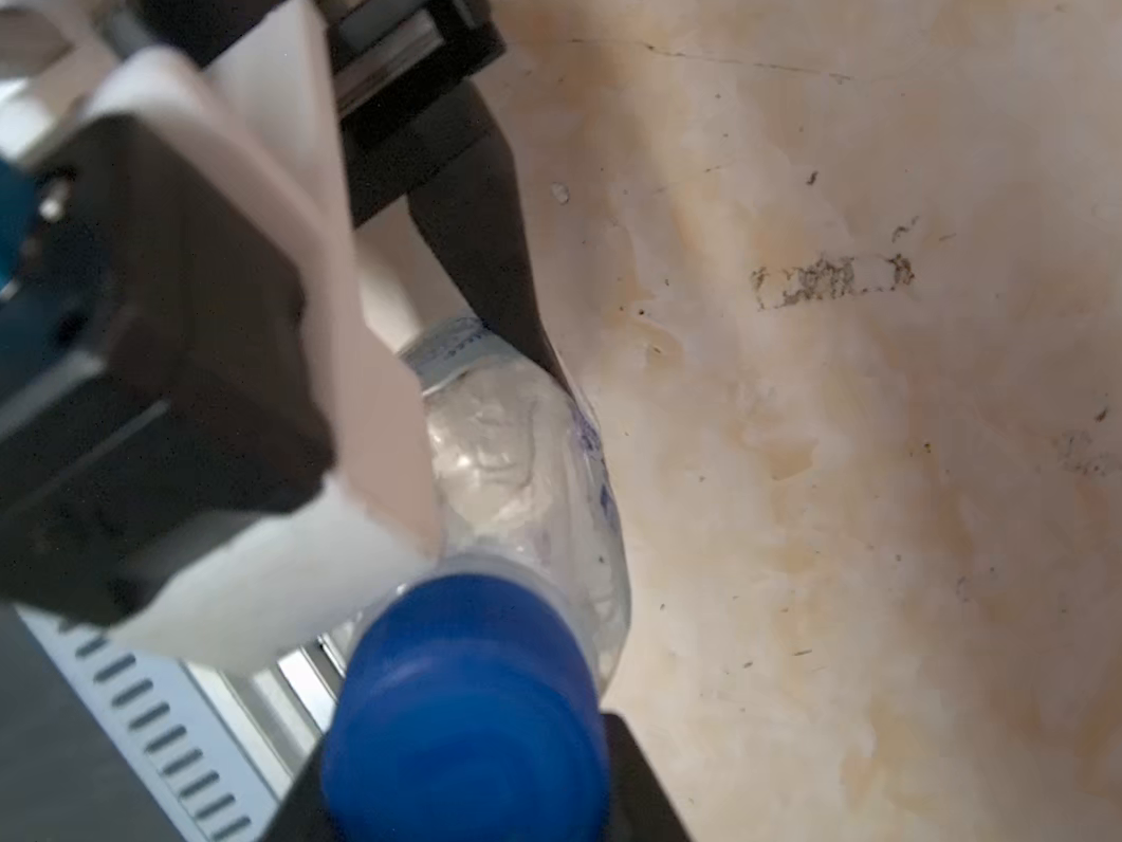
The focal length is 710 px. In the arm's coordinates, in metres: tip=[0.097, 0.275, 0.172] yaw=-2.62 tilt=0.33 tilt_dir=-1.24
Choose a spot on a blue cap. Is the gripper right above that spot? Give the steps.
Blue cap: pixel (467, 754)
Spot straight below the gripper: (446, 450)
Error right in the image ≈ -0.003 m
Error up in the image ≈ 0.017 m, after correcting for the viewing angle (in raw pixels, the point is below the landing spot)
Image right, in the arm's axes = (cos(yaw), sin(yaw)) = (cos(-2.62), sin(-2.62)) = (-0.867, -0.498)
Image up, in the arm's axes = (-sin(yaw), cos(yaw)) = (0.498, -0.867)
Move = error right × image right + error up × image up = -0.003 × (-0.867, -0.498) + 0.017 × (0.498, -0.867) = (0.011, -0.013) m
Goal = tip + move = (0.097, 0.275) + (0.011, -0.013) = (0.108, 0.262) m
Length of the move = √(0.011² + (-0.013)²) = 0.017 m
Lined up (within 0.02 m)? 0.017 < 0.02, so yes
